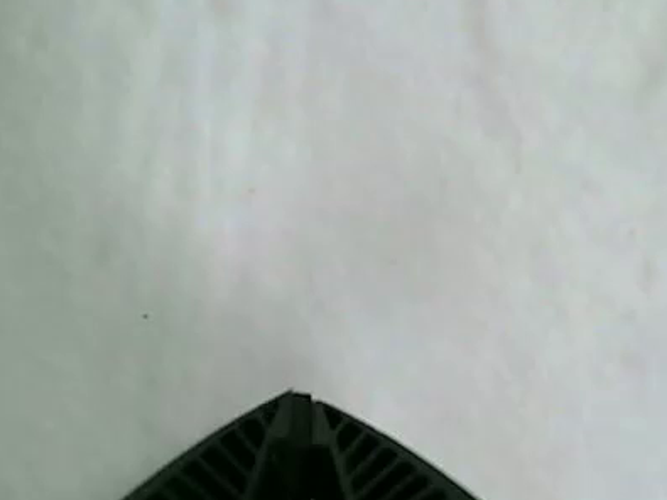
Give me the depth of the spot at pixel [287, 152]. Use millimetres. Tell me briefly.
In camera coordinates, the spot at pixel [287, 152] has a depth of 141 mm.

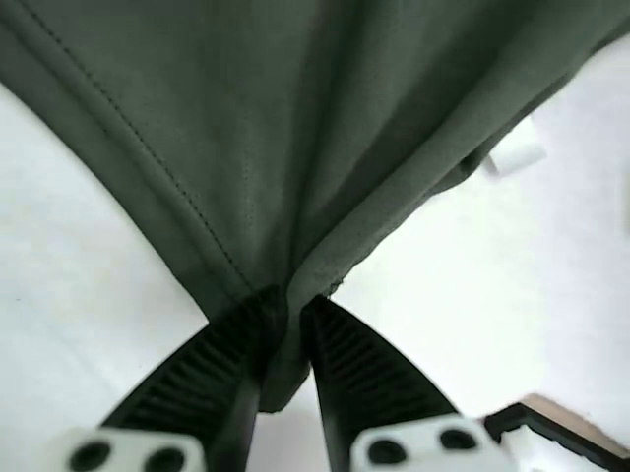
Give me the depth of the shirt at [296, 147]. Use millimetres. Tell me briefly.
In camera coordinates, the shirt at [296, 147] has a depth of 128 mm.

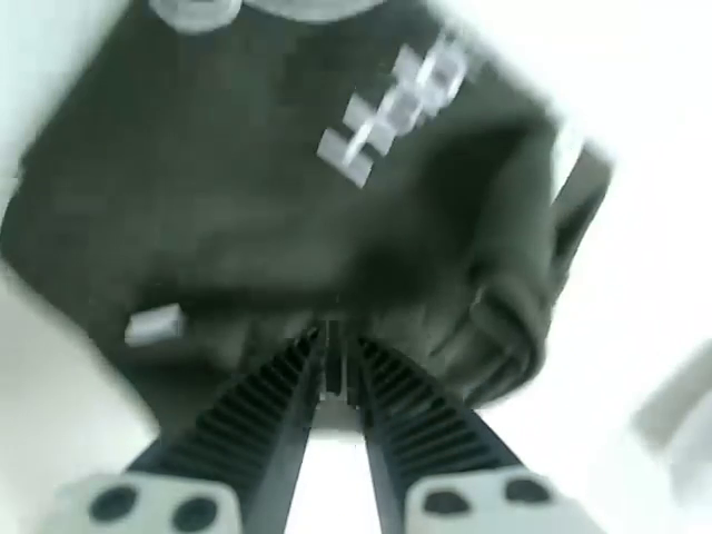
Give me the depth of the small label at [154, 325]. Use millimetres. Tell me briefly.
In camera coordinates, the small label at [154, 325] has a depth of 184 mm.

